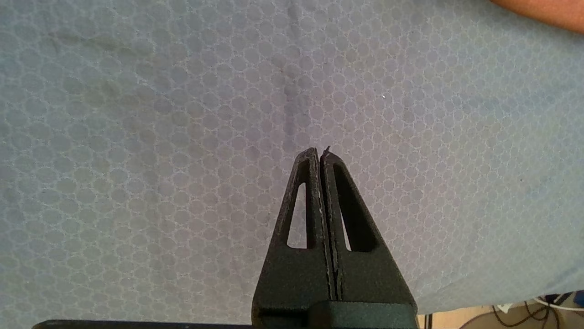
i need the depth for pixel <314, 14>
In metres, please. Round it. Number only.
0.16
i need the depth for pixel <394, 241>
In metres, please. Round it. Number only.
0.22
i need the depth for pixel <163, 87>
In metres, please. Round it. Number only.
0.15
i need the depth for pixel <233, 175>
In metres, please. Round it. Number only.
0.17
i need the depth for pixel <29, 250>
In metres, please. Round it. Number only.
0.15
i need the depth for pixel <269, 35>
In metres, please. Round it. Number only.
0.16
